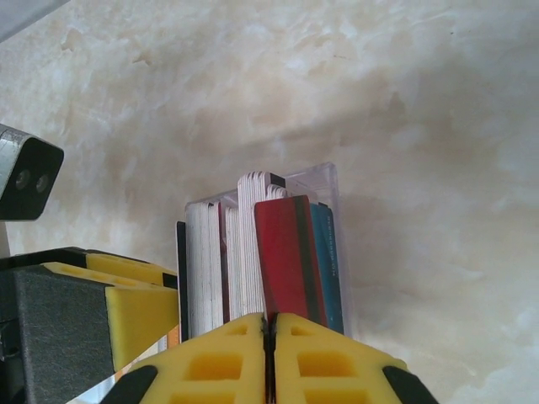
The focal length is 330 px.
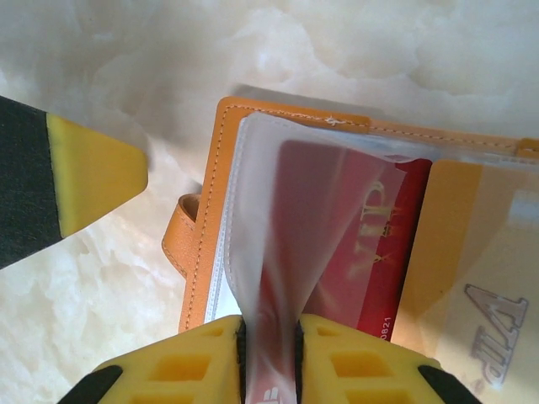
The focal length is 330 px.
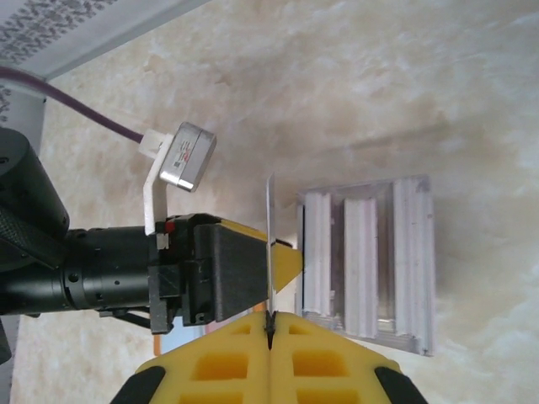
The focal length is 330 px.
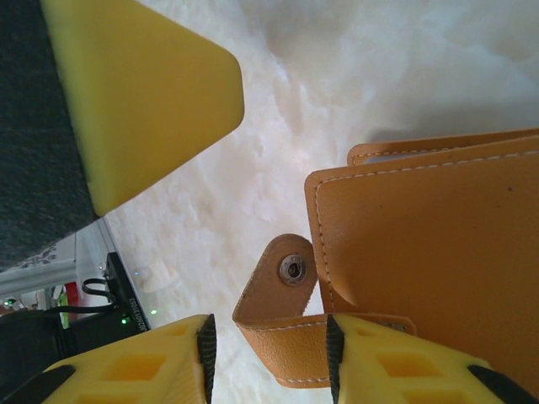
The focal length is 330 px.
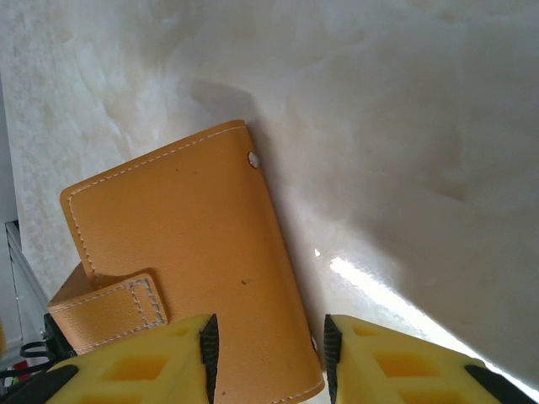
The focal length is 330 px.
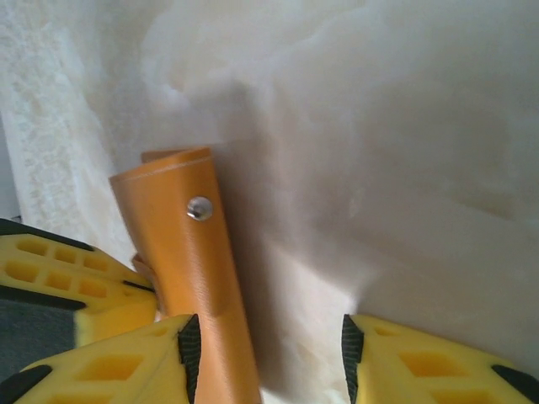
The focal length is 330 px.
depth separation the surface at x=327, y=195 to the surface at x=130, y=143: 7.7 cm
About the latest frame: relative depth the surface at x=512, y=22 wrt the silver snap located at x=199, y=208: -4.5 cm
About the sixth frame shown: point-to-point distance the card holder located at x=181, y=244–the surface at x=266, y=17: 7.2 cm
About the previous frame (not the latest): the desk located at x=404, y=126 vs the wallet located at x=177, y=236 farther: the wallet
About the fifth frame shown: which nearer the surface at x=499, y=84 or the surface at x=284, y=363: the surface at x=499, y=84
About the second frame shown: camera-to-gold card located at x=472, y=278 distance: 9.0 cm
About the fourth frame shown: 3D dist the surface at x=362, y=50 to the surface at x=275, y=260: 8.0 cm
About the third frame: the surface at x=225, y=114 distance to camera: 37.8 cm
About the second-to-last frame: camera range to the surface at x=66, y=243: 33.1 cm
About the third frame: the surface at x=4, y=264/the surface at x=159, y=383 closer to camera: the surface at x=159, y=383
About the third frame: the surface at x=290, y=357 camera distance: 6.8 cm
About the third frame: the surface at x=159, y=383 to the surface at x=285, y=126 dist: 29.5 cm
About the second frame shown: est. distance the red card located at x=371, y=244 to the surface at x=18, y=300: 22.3 cm
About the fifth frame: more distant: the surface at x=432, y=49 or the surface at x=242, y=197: the surface at x=242, y=197
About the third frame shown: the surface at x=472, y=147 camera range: 23.5 cm
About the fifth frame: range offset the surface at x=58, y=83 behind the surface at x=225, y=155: 14.4 cm
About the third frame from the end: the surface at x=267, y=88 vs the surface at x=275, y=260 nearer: the surface at x=275, y=260
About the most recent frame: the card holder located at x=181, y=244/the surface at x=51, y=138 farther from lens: the surface at x=51, y=138
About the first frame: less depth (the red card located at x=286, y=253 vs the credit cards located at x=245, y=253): the red card
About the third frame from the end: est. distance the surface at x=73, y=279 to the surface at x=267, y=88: 67.0 cm
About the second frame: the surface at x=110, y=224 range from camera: 16.9 cm
